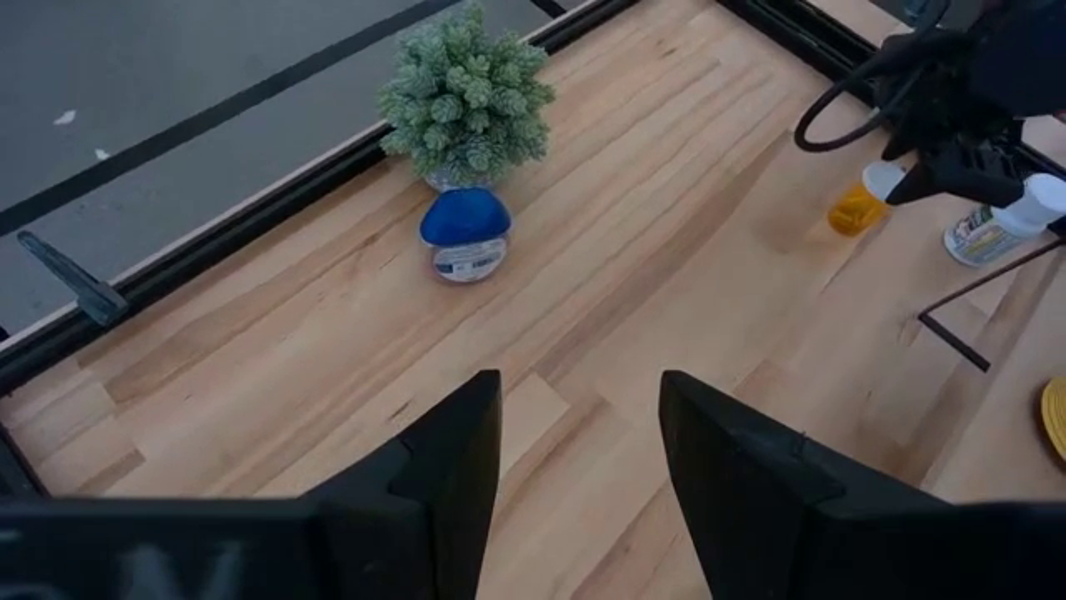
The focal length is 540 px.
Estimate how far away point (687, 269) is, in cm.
51.4
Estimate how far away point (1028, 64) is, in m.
0.318
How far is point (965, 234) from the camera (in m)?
0.543
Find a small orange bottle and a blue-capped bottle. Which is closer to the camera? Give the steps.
Small orange bottle: at (860, 209), depth ≈ 52.7 cm
Blue-capped bottle: at (463, 227), depth ≈ 40.4 cm
Compare the depths: 40.4 < 52.7
Closer: blue-capped bottle
